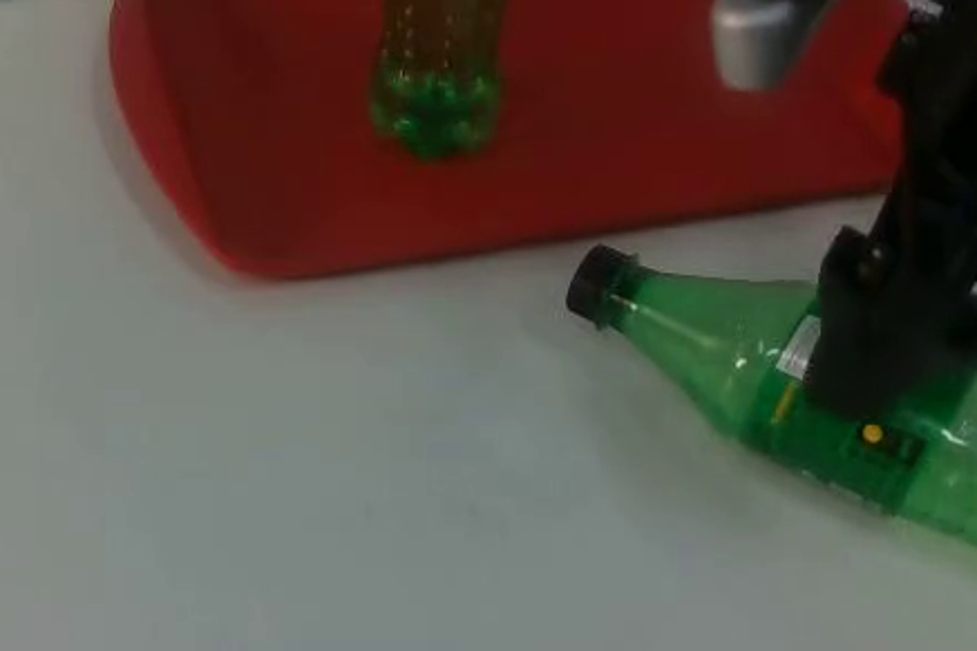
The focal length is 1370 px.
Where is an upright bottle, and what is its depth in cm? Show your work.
Pixel: (439, 39)
Opposite edges: (380, 36), (496, 44)
Span in pixels = sqrt((496 - 380)**2 + (44 - 36)**2) = 116 px
Actual span ~ 5.1 cm
Distance = focal length * actual span / span in pixels = 1370 * 5.1 / 116 = 60.2 cm
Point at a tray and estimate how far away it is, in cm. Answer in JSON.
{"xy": [285, 218], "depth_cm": 60.8}
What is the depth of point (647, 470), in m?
0.522
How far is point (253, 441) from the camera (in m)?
0.529
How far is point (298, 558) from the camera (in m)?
0.493
